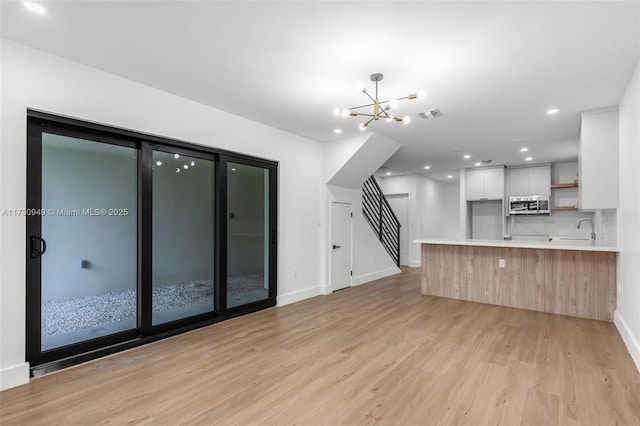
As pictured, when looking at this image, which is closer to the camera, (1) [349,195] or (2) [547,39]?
(2) [547,39]

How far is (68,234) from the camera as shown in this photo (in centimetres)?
300

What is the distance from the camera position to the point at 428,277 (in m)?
5.69

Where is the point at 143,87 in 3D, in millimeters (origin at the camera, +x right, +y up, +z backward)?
(-1914, 1361, -3393)

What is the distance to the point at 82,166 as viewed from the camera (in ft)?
10.3

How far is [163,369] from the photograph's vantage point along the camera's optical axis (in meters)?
2.80

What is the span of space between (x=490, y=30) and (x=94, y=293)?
4320mm

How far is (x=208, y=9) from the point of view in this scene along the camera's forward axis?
2.19m

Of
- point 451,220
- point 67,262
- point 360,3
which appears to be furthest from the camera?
point 451,220

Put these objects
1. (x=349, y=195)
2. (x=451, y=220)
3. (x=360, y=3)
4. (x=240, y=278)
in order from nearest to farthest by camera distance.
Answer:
(x=360, y=3), (x=240, y=278), (x=349, y=195), (x=451, y=220)

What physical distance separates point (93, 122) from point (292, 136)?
2843mm

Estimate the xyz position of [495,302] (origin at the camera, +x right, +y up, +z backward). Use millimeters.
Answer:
(2816, -1436, -5020)

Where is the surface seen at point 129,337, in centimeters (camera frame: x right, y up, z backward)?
(-203, -133, -333)

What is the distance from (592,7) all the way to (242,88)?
304 cm

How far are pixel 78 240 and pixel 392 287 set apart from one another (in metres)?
5.13

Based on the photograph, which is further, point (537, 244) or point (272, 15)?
point (537, 244)

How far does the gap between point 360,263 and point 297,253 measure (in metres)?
1.95

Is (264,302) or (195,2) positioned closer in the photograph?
(195,2)

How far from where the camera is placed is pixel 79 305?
3125 mm

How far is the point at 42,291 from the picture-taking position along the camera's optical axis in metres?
2.82

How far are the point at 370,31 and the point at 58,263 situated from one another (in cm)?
343

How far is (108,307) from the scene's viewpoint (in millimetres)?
3326

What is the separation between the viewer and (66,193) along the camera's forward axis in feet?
9.84
